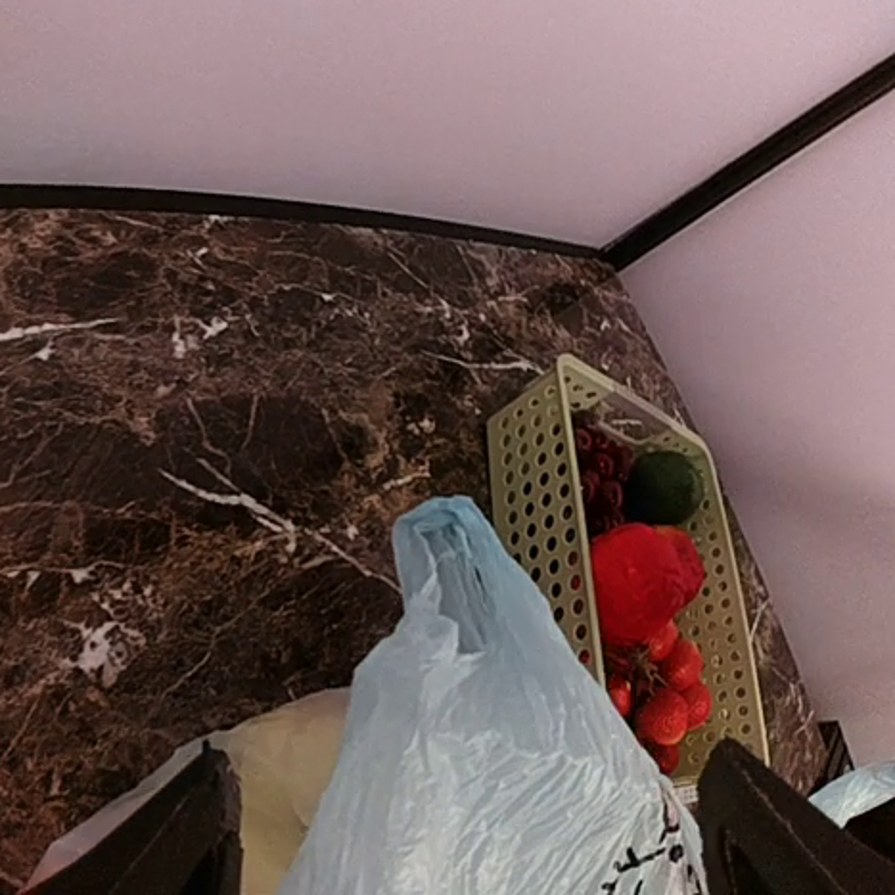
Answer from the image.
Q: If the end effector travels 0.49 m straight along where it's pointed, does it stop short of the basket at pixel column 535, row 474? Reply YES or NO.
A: NO
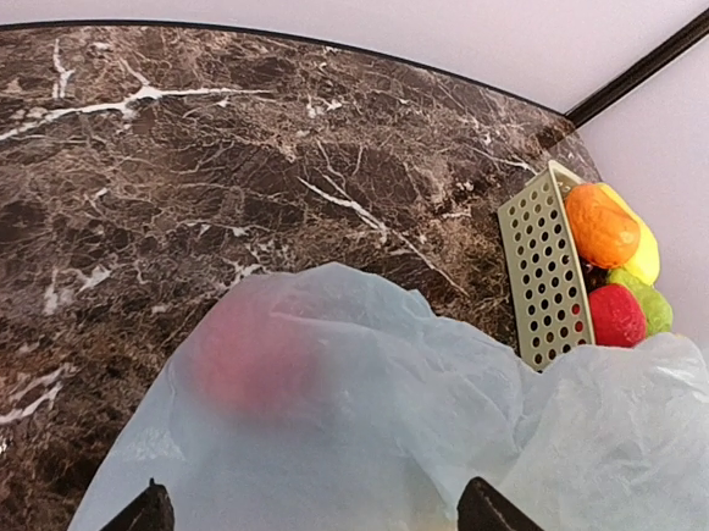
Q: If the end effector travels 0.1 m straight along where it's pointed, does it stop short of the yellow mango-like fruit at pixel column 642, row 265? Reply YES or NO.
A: YES
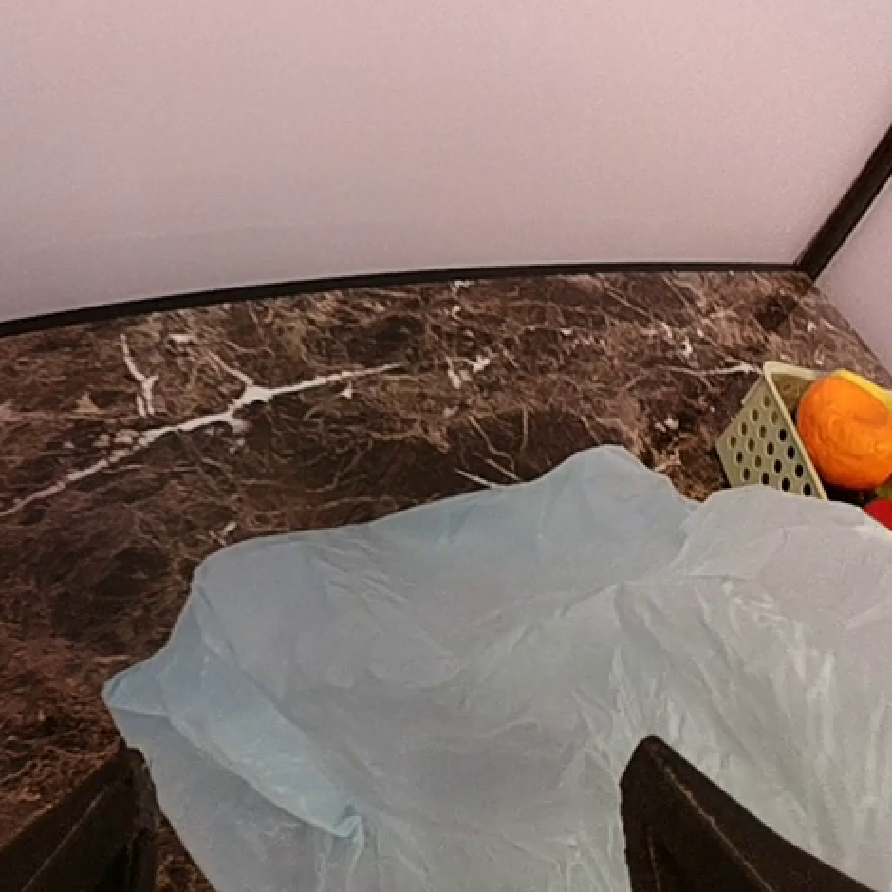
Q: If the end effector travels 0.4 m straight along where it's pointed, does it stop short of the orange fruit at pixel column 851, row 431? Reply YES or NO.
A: NO
